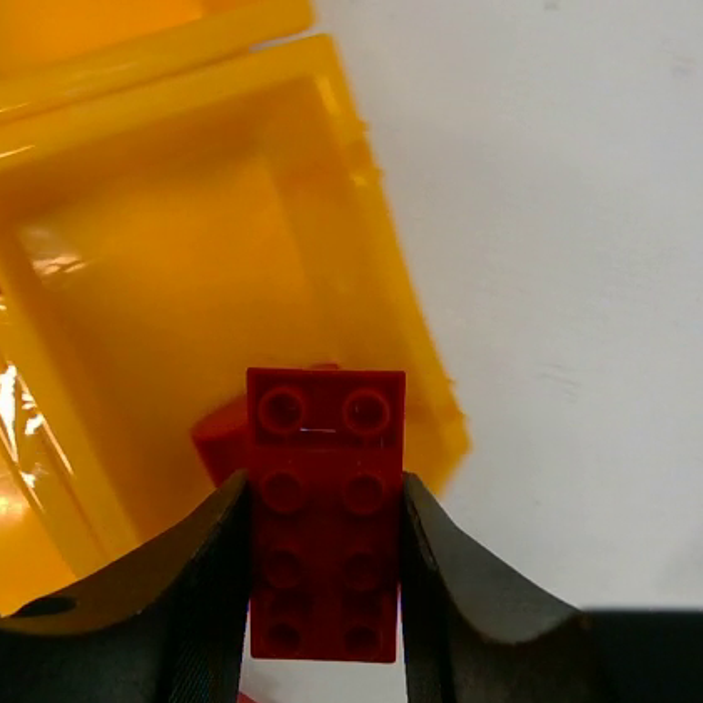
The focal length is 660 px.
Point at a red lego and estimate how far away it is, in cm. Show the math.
Location: (324, 426)
Opposite edges: (325, 371), (325, 658)
Apparent size = 658 - 371 = 287 px
Actual size ≈ 6.2 cm
Depth = focal length × actual size / apparent size = 660 × 6.2 / 287 = 14.3 cm
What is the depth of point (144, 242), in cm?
25.1
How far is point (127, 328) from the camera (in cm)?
25.4
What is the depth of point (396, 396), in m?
0.130
